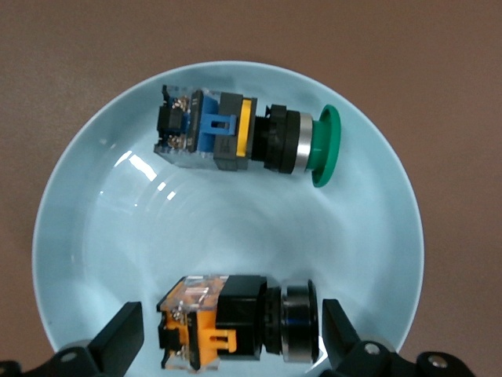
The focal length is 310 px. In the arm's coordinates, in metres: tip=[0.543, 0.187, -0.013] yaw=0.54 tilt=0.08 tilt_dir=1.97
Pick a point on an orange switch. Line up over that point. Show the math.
Orange switch: pixel (235, 322)
Going straight down, the gripper lands at: (234, 306)
Error right in the picture ≈ 0.004 m
Error up in the picture ≈ 0.010 m (as if seen from straight overhead; perspective puts the point's pixel below the landing spot)
Picture right, in the arm's axes = (cos(yaw), sin(yaw)) = (cos(0.54), sin(0.54)) = (0.858, 0.514)
Picture up, in the arm's axes = (-sin(yaw), cos(yaw)) = (-0.514, 0.858)
Move = error right × picture right + error up × picture up = 0.004 × (0.858, 0.514) + 0.010 × (-0.514, 0.858) = (-0.002, 0.011) m
Target = tip + move = (0.543, 0.187) + (-0.002, 0.011) = (0.541, 0.198) m
Length of the move = √((-0.002)² + 0.011²) = 0.011 m
Lined up to begin with (within 0.02 m)? 0.011 < 0.02, so yes
